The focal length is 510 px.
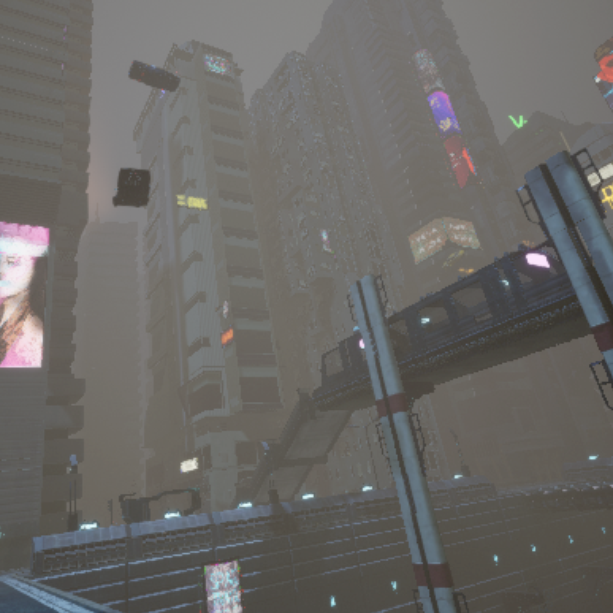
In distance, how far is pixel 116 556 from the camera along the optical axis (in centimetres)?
3299

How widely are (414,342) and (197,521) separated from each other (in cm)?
1965

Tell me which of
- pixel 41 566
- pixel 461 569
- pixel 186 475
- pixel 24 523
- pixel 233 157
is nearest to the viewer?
pixel 41 566

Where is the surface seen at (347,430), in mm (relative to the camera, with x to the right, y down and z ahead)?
(5088, 16568, 73525)

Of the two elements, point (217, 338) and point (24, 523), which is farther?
point (217, 338)

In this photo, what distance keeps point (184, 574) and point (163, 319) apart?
46.9 metres

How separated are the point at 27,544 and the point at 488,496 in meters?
42.0

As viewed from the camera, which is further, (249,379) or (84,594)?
(249,379)

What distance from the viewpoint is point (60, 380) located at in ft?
154

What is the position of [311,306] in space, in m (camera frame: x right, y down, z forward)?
(0.21, -0.45, 79.55)

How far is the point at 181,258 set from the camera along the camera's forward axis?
232 feet

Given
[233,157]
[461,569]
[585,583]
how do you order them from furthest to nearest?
[233,157], [585,583], [461,569]

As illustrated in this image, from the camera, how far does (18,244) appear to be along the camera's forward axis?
6117 centimetres

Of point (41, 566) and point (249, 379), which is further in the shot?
point (249, 379)

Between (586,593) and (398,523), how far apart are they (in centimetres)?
2319

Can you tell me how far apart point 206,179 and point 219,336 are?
79.6ft

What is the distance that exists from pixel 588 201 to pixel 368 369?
17.8 m

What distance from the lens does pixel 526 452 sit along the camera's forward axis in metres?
82.5

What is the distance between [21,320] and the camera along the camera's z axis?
61226 millimetres

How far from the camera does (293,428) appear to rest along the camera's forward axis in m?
44.5

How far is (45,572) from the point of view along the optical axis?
30960 mm

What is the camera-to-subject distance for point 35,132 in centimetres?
4765

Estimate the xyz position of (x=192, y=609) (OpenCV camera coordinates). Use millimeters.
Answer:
(-7581, 19088, 34043)
